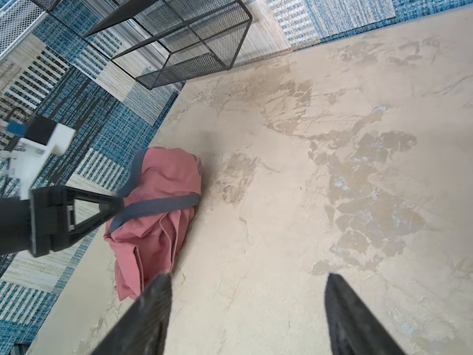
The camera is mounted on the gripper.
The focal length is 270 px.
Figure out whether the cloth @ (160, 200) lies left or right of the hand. Left
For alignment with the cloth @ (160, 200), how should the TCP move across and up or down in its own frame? 0.125 m left / 0.165 m down
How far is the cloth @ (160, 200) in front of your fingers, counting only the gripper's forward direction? ~0.252 m
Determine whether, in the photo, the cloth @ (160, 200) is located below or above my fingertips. Above
